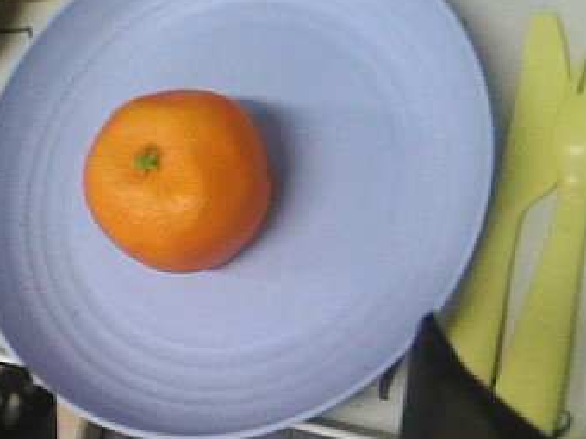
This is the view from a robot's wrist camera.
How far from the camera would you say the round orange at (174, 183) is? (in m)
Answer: 0.310
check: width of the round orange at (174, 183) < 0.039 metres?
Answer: no
